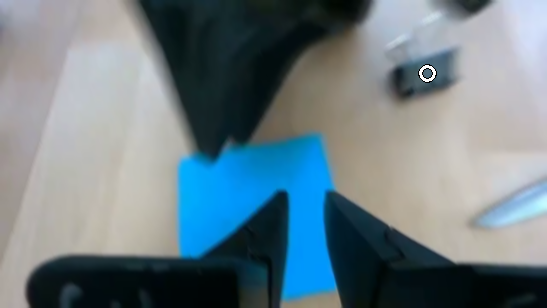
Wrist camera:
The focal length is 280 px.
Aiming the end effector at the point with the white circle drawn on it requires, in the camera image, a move up.
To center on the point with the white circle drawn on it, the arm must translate right.
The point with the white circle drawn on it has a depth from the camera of 17 cm.
